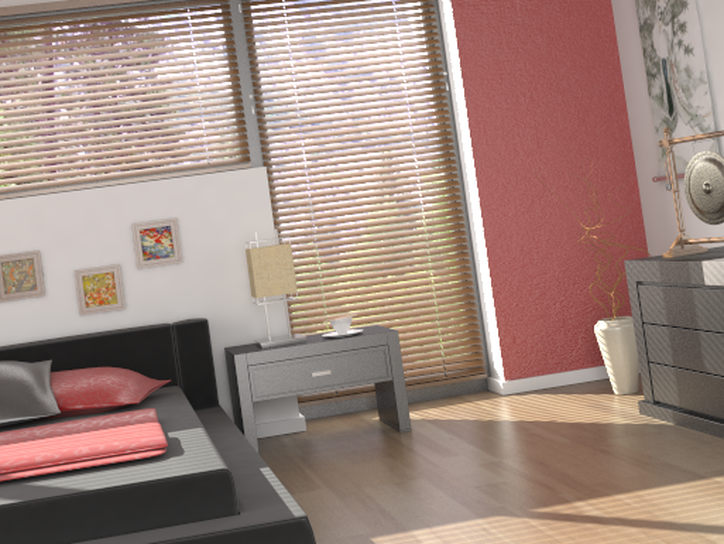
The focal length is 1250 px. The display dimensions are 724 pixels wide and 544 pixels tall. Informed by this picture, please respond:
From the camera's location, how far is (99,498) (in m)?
3.26

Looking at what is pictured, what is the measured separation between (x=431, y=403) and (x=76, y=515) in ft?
9.74

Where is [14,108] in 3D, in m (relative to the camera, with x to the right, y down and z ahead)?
(-1.62, -0.76, 5.73)

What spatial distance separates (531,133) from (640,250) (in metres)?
0.78

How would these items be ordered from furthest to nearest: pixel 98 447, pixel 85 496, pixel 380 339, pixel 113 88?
pixel 113 88
pixel 380 339
pixel 98 447
pixel 85 496

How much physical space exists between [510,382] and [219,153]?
1.74m

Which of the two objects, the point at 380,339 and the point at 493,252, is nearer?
the point at 380,339

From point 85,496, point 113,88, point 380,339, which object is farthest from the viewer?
point 113,88

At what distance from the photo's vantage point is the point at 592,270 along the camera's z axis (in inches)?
239

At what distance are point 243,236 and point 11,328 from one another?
1.09 m

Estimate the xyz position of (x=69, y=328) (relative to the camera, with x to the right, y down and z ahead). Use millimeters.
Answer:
(-1284, 249, 5471)

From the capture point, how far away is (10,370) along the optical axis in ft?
15.6

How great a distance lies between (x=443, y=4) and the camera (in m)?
6.03

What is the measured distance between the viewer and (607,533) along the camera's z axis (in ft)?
11.2

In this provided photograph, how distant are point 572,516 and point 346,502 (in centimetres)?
83

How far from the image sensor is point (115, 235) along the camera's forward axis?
5507 mm

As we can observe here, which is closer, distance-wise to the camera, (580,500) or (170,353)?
(580,500)

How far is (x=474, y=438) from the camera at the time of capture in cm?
499

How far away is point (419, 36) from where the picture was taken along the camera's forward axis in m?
6.07

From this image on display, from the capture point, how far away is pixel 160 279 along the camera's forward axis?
5549mm

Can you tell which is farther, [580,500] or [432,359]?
[432,359]

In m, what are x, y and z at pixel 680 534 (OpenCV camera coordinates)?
(0.81, 0.67, 3.33)

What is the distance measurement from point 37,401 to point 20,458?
1.10 m
